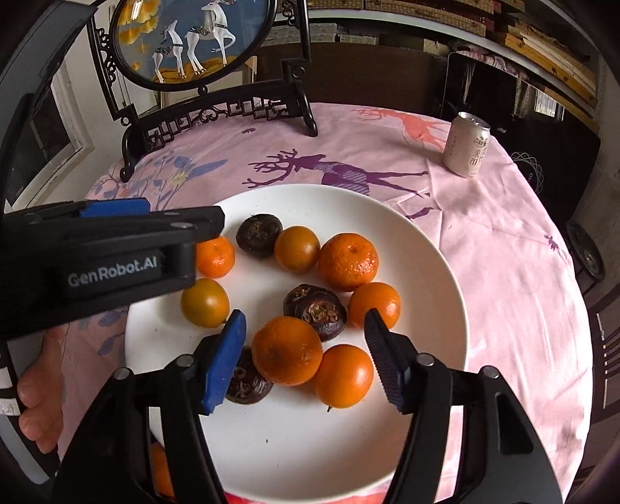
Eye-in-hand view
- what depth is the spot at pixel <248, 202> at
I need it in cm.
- I'd estimate 22.0 cm.
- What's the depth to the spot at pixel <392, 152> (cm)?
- It's 32.5 cm away.
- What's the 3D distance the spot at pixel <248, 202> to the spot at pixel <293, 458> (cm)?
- My estimate is 21.6 cm.
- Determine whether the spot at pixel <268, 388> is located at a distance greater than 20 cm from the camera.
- Nope
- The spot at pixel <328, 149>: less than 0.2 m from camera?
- Nope
